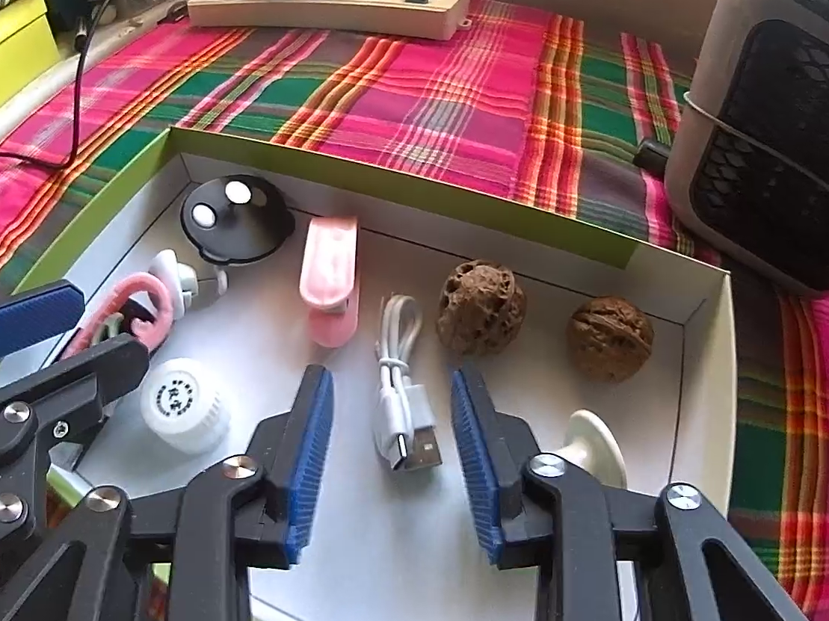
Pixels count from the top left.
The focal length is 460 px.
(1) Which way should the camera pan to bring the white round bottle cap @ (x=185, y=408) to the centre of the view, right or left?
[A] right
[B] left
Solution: B
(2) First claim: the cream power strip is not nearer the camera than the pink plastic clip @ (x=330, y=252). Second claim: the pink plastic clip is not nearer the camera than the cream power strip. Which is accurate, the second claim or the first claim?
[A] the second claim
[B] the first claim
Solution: B
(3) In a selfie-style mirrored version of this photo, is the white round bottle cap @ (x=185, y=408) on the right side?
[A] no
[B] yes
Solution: B
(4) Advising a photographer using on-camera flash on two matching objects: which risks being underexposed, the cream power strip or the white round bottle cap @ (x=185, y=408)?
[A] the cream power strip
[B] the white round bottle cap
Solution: A
